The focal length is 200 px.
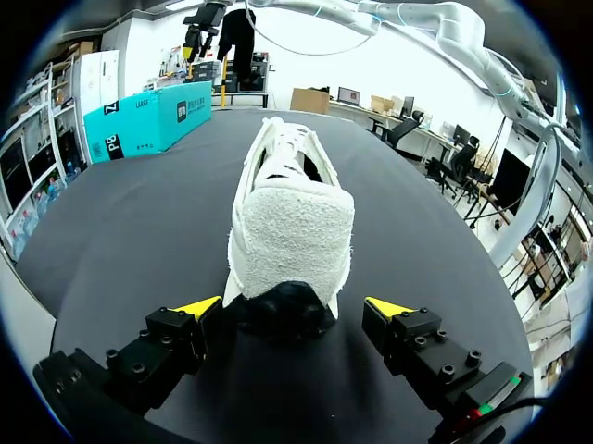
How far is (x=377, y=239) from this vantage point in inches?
9.06

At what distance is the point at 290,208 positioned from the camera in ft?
0.238

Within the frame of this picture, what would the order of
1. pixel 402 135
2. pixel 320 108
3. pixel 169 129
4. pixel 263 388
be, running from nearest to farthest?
pixel 263 388 < pixel 169 129 < pixel 402 135 < pixel 320 108

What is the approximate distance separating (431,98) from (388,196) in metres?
4.059

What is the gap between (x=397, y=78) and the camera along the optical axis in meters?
2.286

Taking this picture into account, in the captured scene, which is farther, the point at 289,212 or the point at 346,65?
the point at 346,65

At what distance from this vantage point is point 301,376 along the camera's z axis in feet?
0.358

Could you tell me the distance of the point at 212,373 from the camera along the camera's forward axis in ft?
0.328

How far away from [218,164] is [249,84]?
2.526 meters

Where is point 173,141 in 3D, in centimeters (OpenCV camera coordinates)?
(-30.6, -21.7, 39.1)

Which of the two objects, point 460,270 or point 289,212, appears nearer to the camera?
point 289,212

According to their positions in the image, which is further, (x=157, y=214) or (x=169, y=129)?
(x=169, y=129)

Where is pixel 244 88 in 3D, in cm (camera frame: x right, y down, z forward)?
(-67.7, -185.0, 207.1)

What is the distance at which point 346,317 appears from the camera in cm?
15.0

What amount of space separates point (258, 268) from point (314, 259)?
0.084ft

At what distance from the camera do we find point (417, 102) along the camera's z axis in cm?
255.3

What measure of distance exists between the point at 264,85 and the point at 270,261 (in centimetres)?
285.3

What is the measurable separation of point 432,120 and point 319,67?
246.2 centimetres

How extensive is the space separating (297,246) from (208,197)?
21.0 cm

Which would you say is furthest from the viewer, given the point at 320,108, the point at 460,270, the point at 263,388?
the point at 320,108

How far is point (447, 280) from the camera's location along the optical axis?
18.9cm

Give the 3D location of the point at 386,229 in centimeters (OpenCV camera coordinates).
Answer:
(12.5, 0.4, 24.6)

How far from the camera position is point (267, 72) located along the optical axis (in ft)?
6.603
